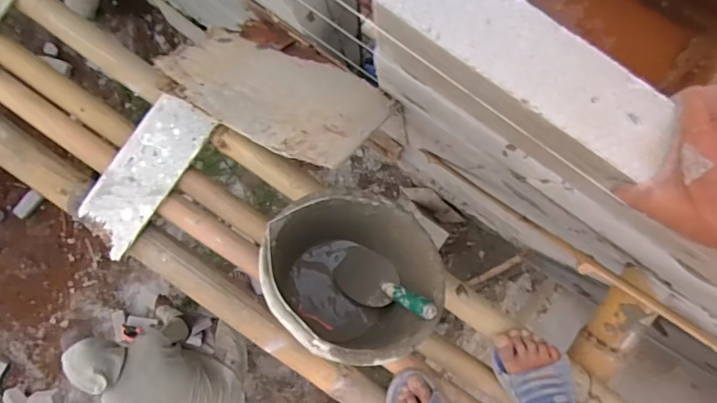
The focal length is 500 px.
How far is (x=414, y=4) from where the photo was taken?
0.440 metres

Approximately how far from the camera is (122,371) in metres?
2.155

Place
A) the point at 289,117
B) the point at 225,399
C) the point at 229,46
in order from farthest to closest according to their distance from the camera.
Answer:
the point at 225,399, the point at 229,46, the point at 289,117

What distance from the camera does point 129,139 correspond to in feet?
3.052

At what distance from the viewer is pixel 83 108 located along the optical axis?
93.9 centimetres

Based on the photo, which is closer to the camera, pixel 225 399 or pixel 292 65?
pixel 292 65

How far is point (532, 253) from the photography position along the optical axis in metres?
2.482

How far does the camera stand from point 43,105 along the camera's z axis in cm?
94.6

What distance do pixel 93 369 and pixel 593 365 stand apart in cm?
189.8

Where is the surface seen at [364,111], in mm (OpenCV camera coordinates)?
(10, -158, 872)

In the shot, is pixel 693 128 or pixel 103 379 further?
pixel 103 379

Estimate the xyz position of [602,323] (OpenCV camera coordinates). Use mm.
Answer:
(481, 240, 978)

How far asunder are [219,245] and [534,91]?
2.180ft

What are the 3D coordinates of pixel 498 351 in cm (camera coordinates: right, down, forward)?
(25.6, 27.5, 91.0)

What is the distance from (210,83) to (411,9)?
0.474m

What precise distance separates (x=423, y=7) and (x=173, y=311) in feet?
8.560

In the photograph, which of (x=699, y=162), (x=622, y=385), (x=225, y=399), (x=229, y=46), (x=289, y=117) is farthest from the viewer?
(x=225, y=399)

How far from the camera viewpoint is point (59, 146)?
3.134ft

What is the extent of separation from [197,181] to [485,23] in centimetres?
66.8

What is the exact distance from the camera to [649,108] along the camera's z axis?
0.432m

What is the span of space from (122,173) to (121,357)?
154.7 cm

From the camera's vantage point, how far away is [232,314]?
93.2 centimetres

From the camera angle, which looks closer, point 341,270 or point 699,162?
point 699,162
